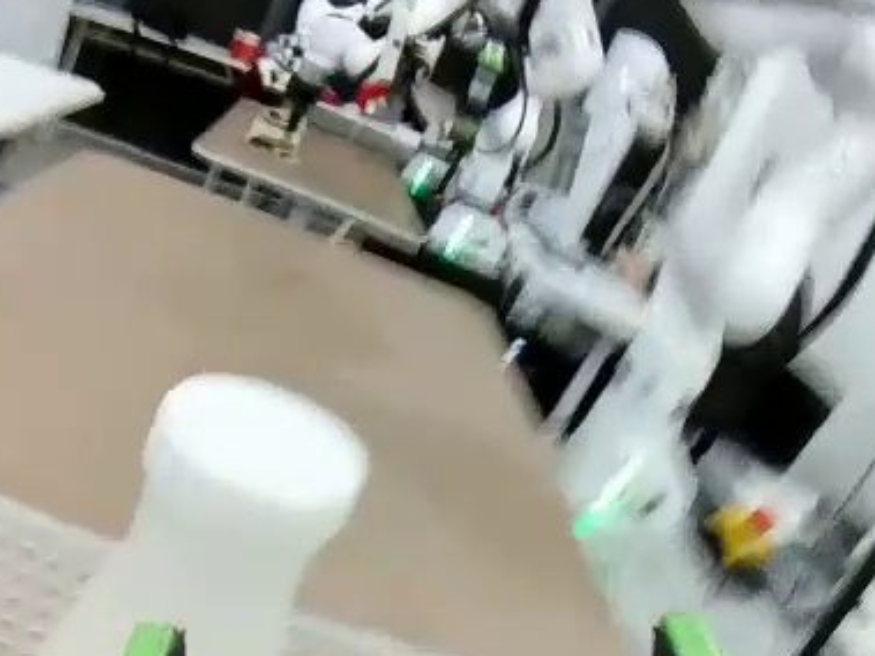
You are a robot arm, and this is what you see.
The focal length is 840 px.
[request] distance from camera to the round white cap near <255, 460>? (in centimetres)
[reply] 18.8 cm
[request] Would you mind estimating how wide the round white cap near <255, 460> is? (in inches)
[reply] 1.9 in
